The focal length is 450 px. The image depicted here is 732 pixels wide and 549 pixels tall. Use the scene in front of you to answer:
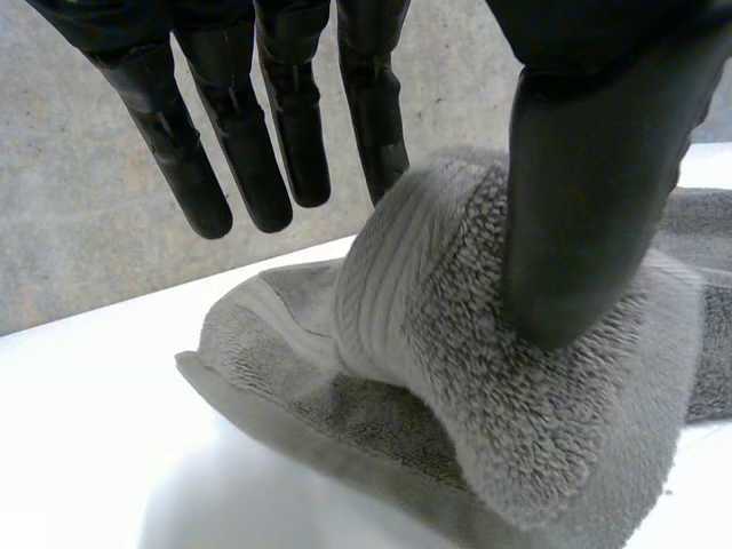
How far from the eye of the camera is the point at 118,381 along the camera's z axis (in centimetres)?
40.1

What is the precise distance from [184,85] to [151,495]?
485 mm

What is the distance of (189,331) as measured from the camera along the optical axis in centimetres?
46.9

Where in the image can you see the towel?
(515, 424)

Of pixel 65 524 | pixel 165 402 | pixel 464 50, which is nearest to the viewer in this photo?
pixel 65 524

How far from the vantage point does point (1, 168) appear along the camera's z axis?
51.4 cm

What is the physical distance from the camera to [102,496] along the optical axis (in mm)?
274

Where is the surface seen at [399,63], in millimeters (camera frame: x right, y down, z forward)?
(48, -314, 652)

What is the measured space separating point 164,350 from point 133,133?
290 mm

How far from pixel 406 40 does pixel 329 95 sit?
143mm

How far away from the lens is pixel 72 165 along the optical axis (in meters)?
0.538

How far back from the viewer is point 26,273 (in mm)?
548

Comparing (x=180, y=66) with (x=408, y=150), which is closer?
(x=180, y=66)

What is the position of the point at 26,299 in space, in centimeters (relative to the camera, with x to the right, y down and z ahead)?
(-42.4, 2.6, 55.4)

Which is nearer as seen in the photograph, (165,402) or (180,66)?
(165,402)

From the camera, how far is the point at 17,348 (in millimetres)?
509

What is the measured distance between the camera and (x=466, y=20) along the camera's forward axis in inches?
26.50

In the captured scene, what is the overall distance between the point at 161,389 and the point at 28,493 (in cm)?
10.9
